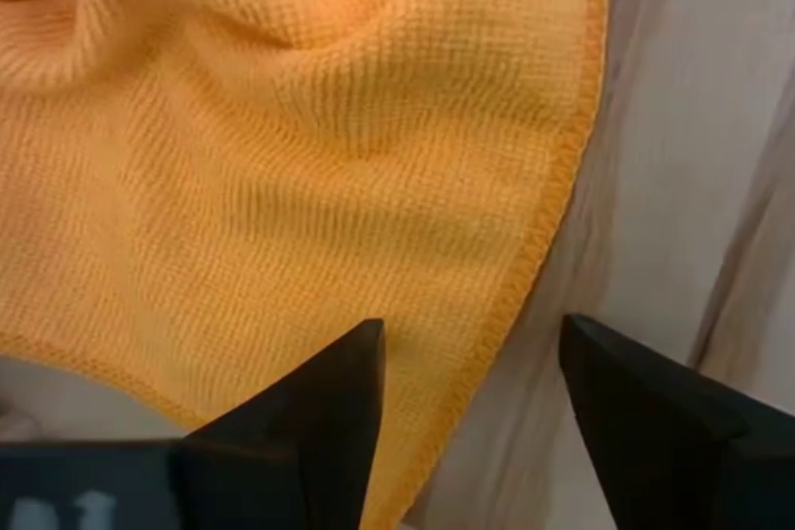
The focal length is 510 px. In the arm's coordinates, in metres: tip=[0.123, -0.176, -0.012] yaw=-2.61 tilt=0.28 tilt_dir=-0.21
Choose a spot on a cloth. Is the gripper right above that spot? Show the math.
Cloth: at (248, 147)
Spot straight below the gripper: (472, 335)
Error right in the image ≈ -0.051 m
Error up in the image ≈ 0.042 m
Image right, in the arm's axes = (cos(yaw), sin(yaw)) = (cos(-2.61), sin(-2.61)) = (-0.862, -0.507)
Image up, in the arm's axes = (-sin(yaw), cos(yaw)) = (0.507, -0.862)
Move = error right * image right + error up * image up = -0.051 * (-0.862, -0.507) + 0.042 * (0.507, -0.862) = (0.065, -0.010) m
Goal = tip + move = (0.123, -0.176) + (0.065, -0.010) = (0.188, -0.186) m
Length of the move = sqrt(0.065^2 + (-0.010)^2) = 0.066 m
Lined up (within 0.02 m)? 0.066 >= 0.02, so no
